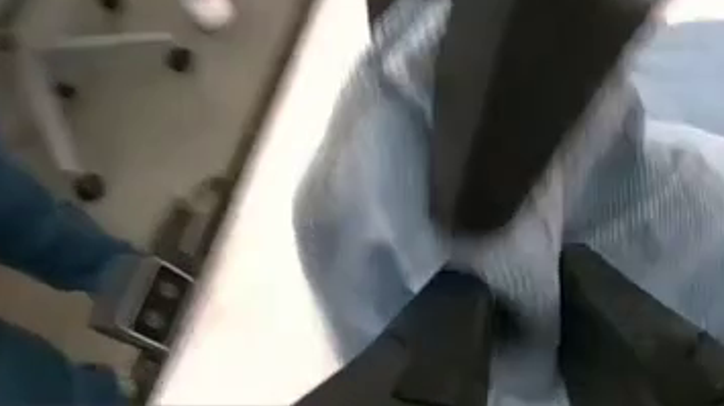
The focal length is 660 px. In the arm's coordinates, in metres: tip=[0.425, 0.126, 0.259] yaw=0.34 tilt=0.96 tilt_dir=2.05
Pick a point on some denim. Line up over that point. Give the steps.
Denim: at (514, 268)
Spot straight below the gripper: (523, 276)
Offset right in the image ≈ 0.000 m
Offset up in the image ≈ -0.005 m
Image right, in the arm's axes = (cos(yaw), sin(yaw)) = (cos(0.34), sin(0.34)) = (0.943, 0.333)
Image up, in the arm's axes = (-sin(yaw), cos(yaw)) = (-0.333, 0.943)
Move = offset right × image right + offset up × image up = 0.000 × (0.943, 0.333) + (-0.005) × (-0.333, 0.943) = (0.002, -0.005) m
Target = tip + move = (0.425, 0.126) + (0.002, -0.005) = (0.427, 0.121) m
Length of the move = √(0.002² + (-0.005)²) = 0.005 m
Lined up before moving (within 0.02 m)? 0.005 < 0.02, so yes
